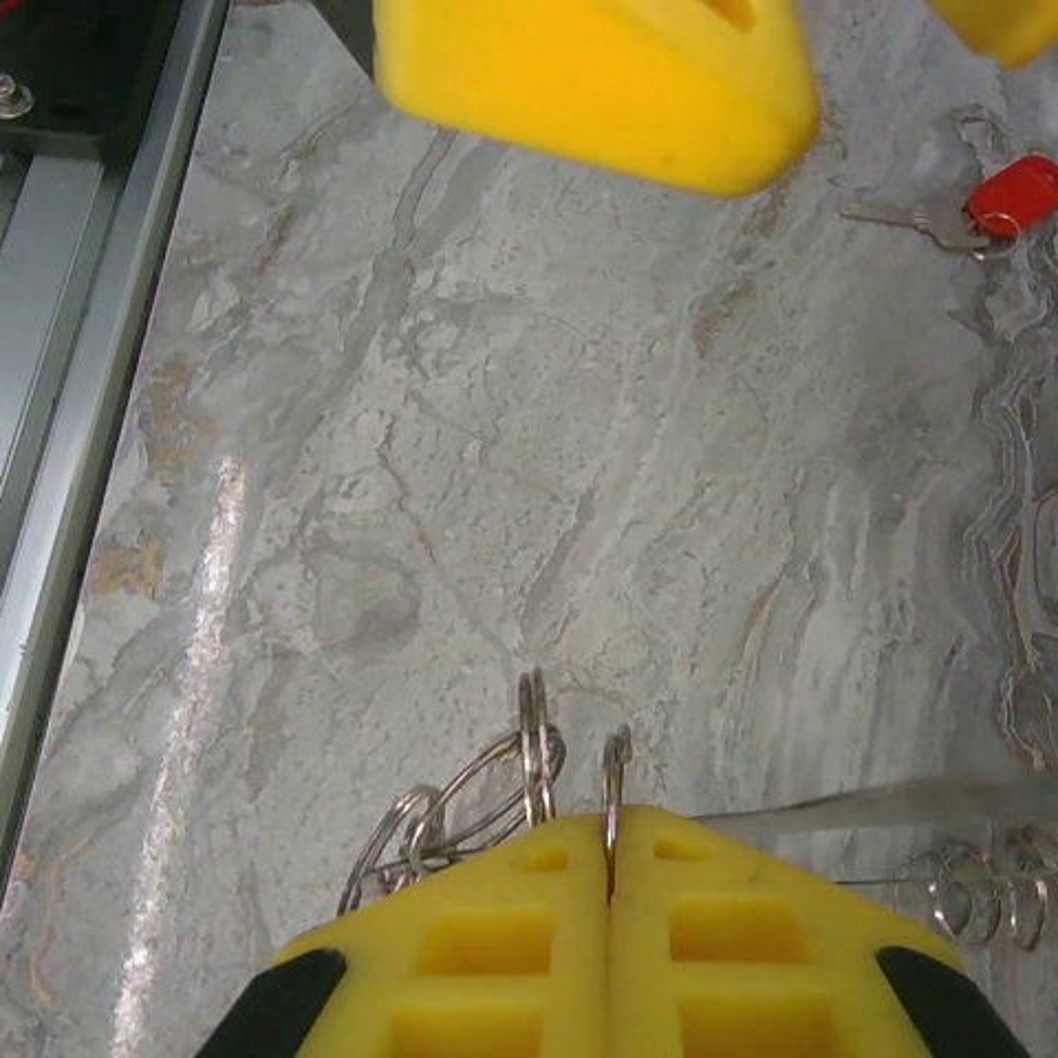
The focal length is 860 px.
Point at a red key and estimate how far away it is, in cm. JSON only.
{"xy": [1026, 188], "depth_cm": 30.3}
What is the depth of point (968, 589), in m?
0.252
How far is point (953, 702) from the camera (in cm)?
23.9
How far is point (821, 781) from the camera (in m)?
0.227
